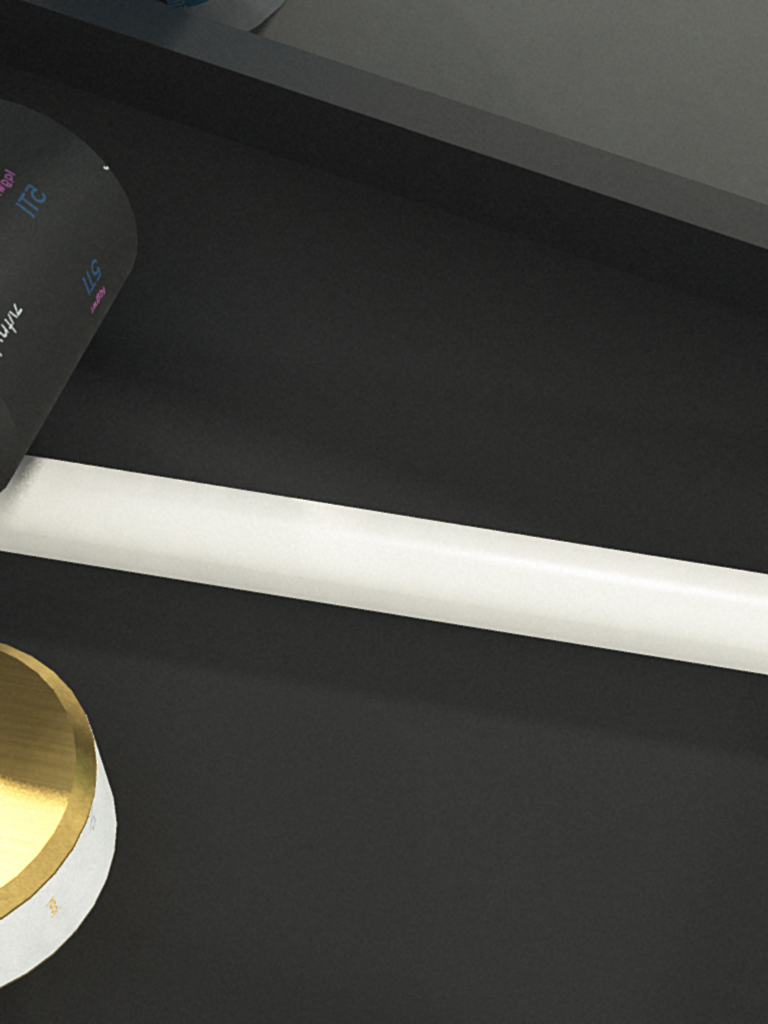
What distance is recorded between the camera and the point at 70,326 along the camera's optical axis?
584 mm

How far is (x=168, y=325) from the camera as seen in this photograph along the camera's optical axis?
0.67m

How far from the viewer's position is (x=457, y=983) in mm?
652

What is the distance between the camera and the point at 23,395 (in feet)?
1.86

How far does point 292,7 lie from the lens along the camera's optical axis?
681 millimetres

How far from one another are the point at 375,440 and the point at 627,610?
0.08 m

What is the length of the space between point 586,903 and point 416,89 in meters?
0.21

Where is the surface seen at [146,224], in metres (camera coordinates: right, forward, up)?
(-0.062, 0.672, 0.075)

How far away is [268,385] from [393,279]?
43mm

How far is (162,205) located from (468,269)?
0.269 ft

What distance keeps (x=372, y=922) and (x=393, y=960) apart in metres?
0.01

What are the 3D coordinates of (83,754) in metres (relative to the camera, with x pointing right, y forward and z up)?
(-0.069, 0.586, -0.055)

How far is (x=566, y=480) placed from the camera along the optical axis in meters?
0.67

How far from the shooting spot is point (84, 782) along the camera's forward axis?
0.58 m

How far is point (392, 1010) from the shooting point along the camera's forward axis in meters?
0.65

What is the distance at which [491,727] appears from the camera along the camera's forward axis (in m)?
0.66

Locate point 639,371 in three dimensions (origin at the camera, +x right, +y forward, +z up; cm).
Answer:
(6.6, 66.8, 3.7)

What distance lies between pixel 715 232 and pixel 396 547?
4.40 inches
